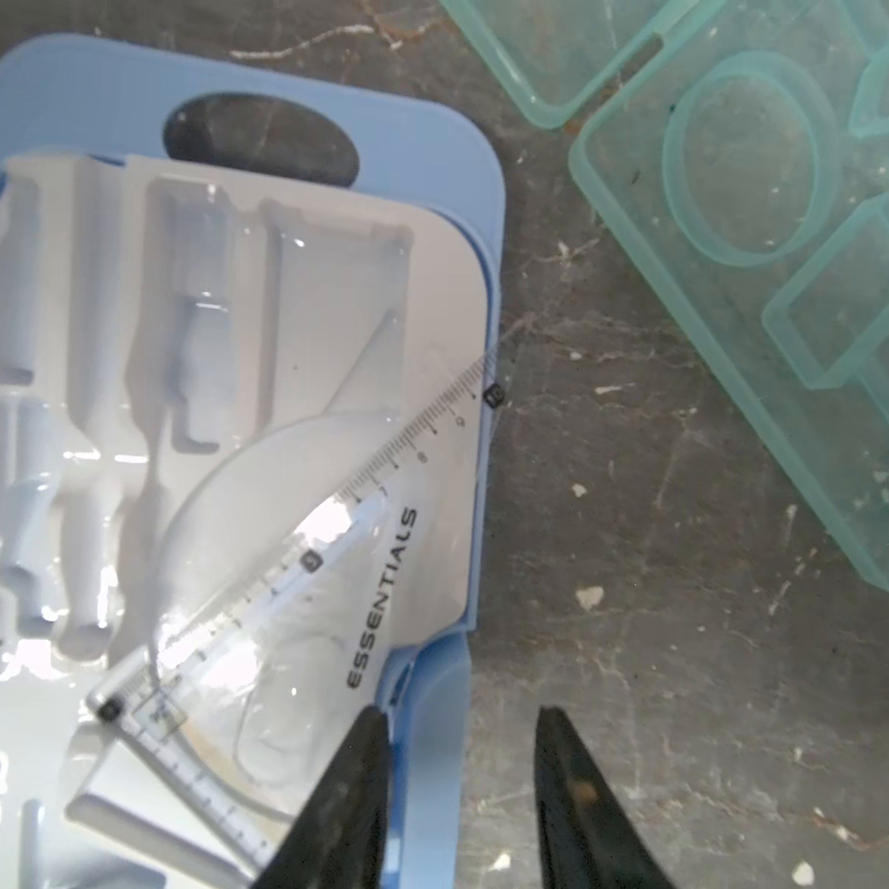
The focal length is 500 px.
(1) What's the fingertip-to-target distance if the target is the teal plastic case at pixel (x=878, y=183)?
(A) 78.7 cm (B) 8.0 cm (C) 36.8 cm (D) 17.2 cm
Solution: (D)
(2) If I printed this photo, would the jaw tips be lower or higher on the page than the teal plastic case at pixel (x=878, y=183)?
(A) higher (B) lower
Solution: (B)
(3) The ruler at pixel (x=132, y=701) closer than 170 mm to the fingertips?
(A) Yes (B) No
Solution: (A)
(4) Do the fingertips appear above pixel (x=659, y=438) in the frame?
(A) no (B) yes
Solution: (A)
